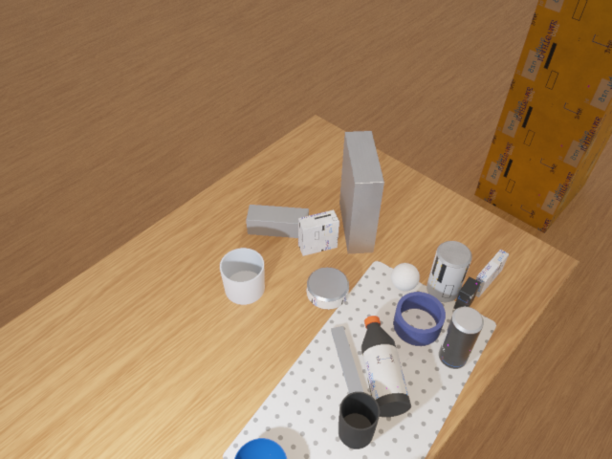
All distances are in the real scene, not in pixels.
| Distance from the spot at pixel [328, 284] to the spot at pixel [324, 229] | 0.120 metres |
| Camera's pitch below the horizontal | 49° |
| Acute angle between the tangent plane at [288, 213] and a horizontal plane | 0° |
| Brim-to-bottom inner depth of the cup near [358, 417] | 0.078 metres |
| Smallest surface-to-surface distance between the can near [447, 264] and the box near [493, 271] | 0.024 metres |
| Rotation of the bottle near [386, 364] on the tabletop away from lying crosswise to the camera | 83° |
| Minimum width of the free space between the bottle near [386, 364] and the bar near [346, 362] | 0.012 metres |
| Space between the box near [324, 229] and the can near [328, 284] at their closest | 0.064 metres |
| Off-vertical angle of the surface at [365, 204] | 0° |
